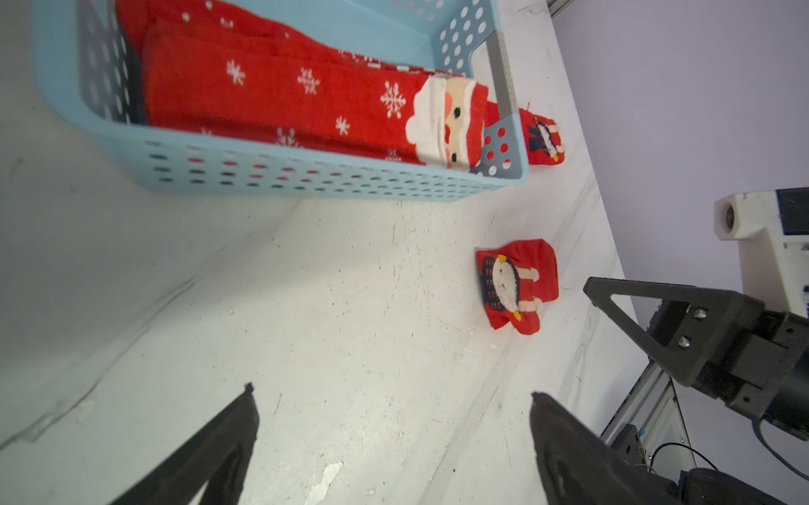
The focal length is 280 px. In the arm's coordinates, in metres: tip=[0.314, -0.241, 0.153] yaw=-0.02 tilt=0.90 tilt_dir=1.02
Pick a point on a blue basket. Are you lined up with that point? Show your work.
Blue basket: at (428, 34)
Going straight down, the gripper lands at: (298, 370)
Error right in the image: about 0.109 m
Error up in the image: about 0.338 m
Image right, in the arm's axes = (cos(yaw), sin(yaw)) = (cos(-0.02), sin(-0.02)) = (1.000, -0.020)
Image up, in the arm's axes = (-sin(yaw), cos(yaw)) = (0.020, 1.000)
Move = error right * image right + error up * image up = 0.109 * (1.000, -0.020) + 0.338 * (0.020, 1.000) = (0.116, 0.336) m
Target = tip + move = (0.314, -0.241) + (0.116, 0.336) = (0.430, 0.095) m
Distance to move = sqrt(0.116^2 + 0.336^2) = 0.355 m
Lined up (within 0.02 m)? 0.355 >= 0.02, so no
